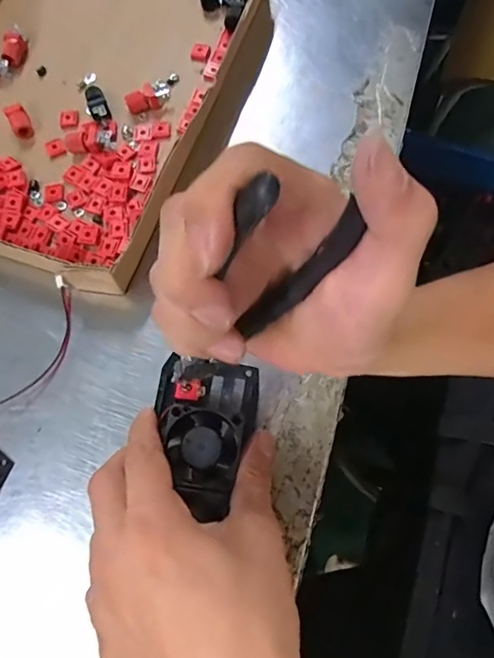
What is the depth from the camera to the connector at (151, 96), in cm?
35.5
